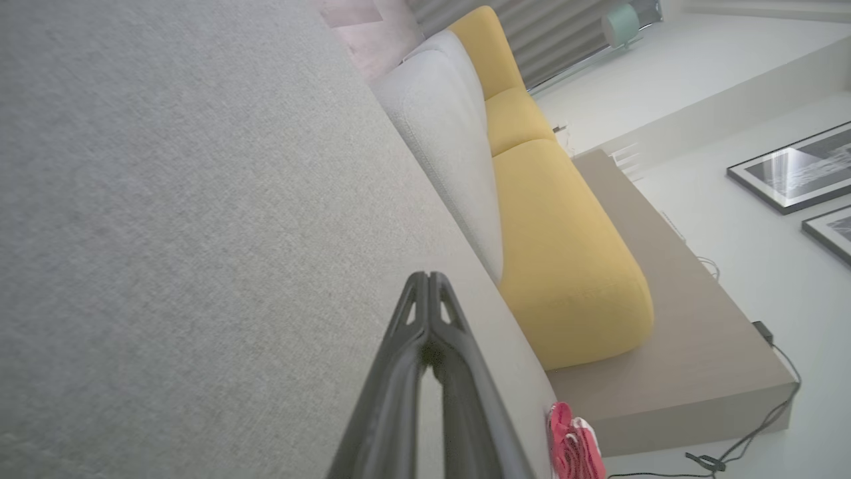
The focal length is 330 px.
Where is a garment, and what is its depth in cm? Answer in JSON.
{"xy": [575, 442], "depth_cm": 50.8}
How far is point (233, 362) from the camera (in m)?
0.161
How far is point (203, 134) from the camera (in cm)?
18.5
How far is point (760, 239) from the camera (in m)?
1.277
